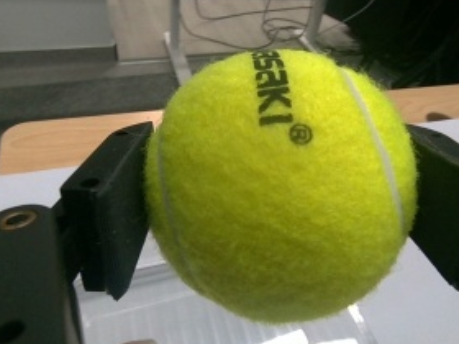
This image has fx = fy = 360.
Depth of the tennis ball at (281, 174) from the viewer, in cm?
7.4 centimeters or so.
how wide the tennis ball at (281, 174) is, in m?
About 0.065 meters, judging by the image.
